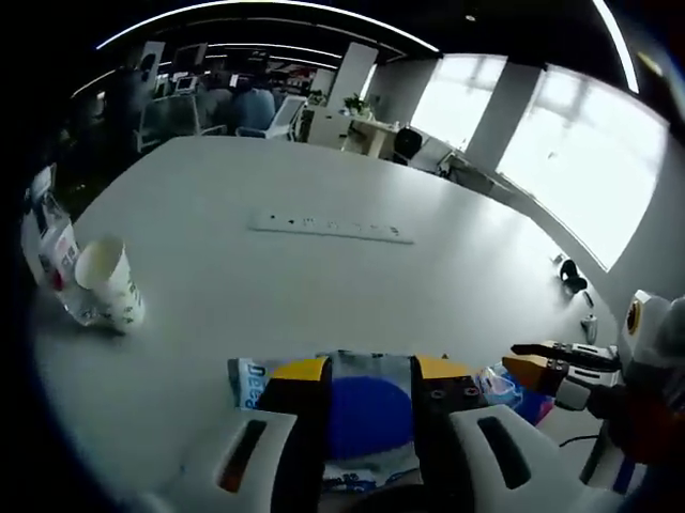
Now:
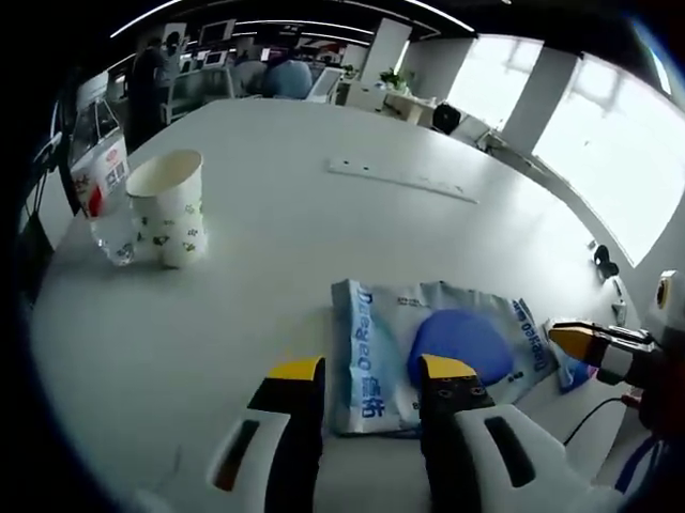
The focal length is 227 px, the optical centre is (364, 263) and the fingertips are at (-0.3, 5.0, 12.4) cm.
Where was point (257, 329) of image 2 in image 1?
[180, 392]
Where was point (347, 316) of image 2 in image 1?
[237, 390]
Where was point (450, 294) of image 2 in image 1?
[351, 362]
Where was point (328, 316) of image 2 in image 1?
[231, 385]
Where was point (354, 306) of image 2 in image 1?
[243, 381]
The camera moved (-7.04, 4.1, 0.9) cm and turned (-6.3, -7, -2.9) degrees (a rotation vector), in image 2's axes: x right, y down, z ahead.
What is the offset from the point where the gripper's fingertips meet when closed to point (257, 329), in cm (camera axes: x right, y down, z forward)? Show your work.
In image 1: (180, 392)
Lens distortion: too large to triangulate
Depth ≈ 14.1 cm
Right of the camera ≈ -7.4 cm
Down from the camera ≈ 4.6 cm
Offset = (right, down, depth) − fingertips = (-7.4, 4.6, 14.1) − (-0.3, 5.0, 12.4) = (-7.1, -0.4, 1.7) cm
If I closed now, would that point be between the fingertips? no
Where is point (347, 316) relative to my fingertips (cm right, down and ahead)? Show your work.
In image 1: (237, 390)
Lens distortion: too large to triangulate
Depth ≈ 14.5 cm
Right of the camera = (x − centre x) × depth ÷ focal length = (347 − 364) × 14.5 ÷ 227 = -1.1 cm
Down from the camera = (y − centre y) × depth ÷ focal length = (316 − 263) × 14.5 ÷ 227 = 3.4 cm
Offset = (right, down, depth) − fingertips = (-1.1, 3.4, 14.5) − (-0.3, 5.0, 12.4) = (-0.8, -1.6, 2.1) cm
If I closed now, would that point be between the fingertips? no
